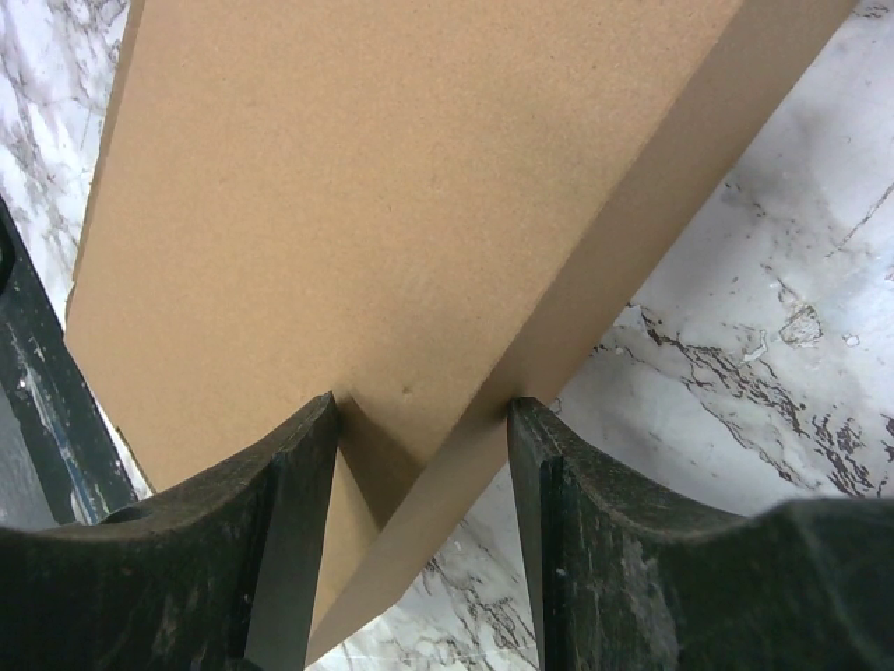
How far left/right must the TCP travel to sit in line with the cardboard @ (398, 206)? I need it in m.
0.005 m to the left.
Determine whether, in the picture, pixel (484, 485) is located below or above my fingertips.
Below.
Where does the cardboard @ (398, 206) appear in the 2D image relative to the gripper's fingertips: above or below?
Above.
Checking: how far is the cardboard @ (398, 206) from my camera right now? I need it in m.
0.131 m.
